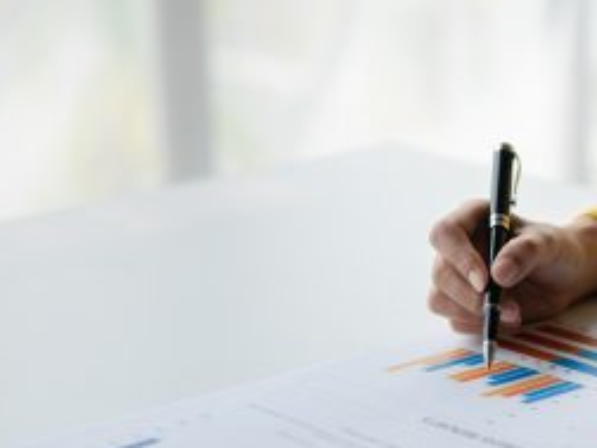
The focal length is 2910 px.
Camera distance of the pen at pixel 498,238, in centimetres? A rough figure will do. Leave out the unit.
173

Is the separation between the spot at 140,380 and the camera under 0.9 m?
No.

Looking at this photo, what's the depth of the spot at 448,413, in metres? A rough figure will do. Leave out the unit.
1.55

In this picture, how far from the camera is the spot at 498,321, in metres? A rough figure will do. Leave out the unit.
1.68

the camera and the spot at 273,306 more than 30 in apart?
Yes.

